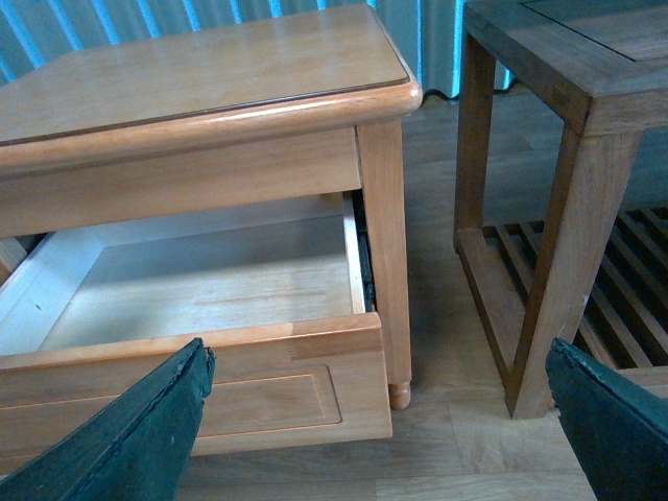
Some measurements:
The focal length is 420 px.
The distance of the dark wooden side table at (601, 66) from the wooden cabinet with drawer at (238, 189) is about 32.9 cm.
